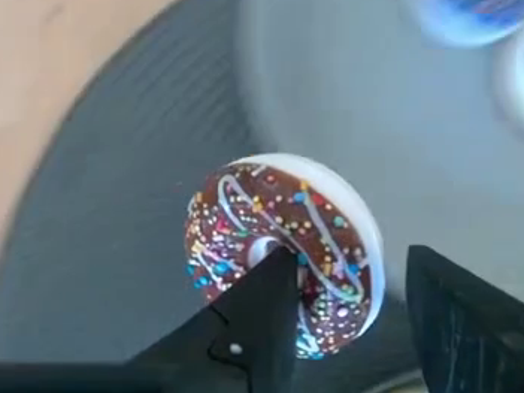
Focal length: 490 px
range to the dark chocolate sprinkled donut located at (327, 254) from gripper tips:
0.6 in
